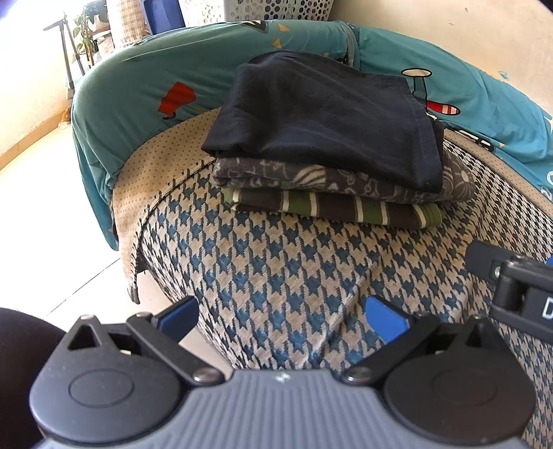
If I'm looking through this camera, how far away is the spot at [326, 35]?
It's roughly 16.0 inches from the lens.
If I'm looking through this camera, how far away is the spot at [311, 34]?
It's roughly 15.1 inches from the lens.
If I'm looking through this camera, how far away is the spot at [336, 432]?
It's roughly 1.6 inches from the lens.
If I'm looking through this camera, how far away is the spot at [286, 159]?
It's roughly 8.5 inches from the lens.
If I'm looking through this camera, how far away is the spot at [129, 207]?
It's roughly 11.5 inches from the lens.
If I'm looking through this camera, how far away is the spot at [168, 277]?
It's roughly 10.9 inches from the lens.
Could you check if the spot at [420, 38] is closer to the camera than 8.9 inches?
no
